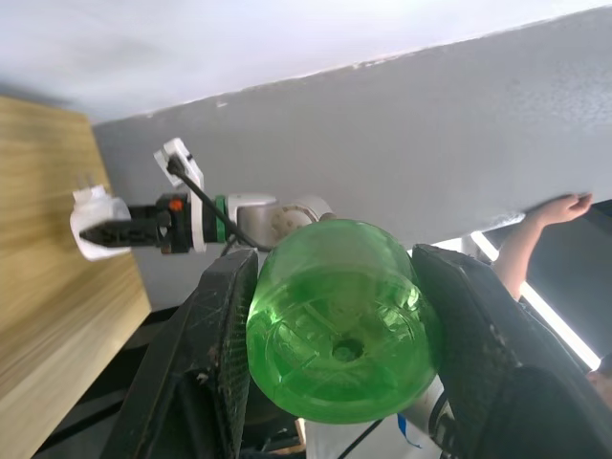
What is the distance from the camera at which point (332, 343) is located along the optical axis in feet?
0.268

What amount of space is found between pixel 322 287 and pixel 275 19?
0.374 meters

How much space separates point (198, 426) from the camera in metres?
0.061

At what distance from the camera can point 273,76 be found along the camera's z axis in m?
0.595

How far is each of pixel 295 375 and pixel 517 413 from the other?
4.5 centimetres

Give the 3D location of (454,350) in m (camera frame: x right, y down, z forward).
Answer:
(0.030, 0.025, 0.076)

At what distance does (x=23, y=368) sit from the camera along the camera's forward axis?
291 millimetres

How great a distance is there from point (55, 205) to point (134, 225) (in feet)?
0.325

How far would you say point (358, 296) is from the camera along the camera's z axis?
3.04 inches

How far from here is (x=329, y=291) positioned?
78mm

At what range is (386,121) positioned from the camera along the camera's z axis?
0.654 meters

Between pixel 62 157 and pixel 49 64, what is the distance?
0.308 ft

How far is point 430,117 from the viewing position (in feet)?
2.154

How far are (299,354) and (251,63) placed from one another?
505 mm

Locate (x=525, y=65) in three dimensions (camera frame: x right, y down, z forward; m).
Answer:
(0.371, -0.276, 0.629)

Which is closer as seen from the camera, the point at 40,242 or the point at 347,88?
the point at 40,242

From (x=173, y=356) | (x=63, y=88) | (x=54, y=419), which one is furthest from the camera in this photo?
(x=63, y=88)

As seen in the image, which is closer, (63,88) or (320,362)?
(320,362)

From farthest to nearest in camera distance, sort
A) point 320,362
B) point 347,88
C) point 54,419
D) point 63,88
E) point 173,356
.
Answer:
point 347,88 → point 63,88 → point 54,419 → point 320,362 → point 173,356

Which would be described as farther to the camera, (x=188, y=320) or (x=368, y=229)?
(x=368, y=229)

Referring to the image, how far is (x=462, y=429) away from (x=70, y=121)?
508 mm

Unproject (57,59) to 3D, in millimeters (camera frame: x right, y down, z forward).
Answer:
(-250, -170, 375)

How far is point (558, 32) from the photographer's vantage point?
23.98 inches
